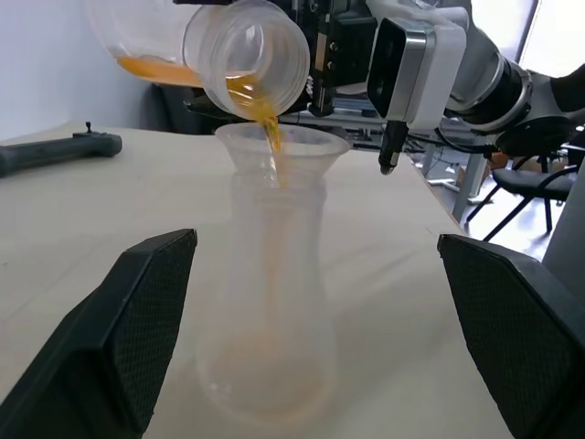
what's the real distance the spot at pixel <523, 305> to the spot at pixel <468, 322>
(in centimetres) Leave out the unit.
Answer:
2.1
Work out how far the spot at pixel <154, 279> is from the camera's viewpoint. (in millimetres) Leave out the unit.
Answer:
72
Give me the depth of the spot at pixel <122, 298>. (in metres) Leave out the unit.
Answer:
0.062
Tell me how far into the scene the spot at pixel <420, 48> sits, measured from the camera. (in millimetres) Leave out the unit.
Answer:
152
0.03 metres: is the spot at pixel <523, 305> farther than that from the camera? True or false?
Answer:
True
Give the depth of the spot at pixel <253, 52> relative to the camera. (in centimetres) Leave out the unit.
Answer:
17.9
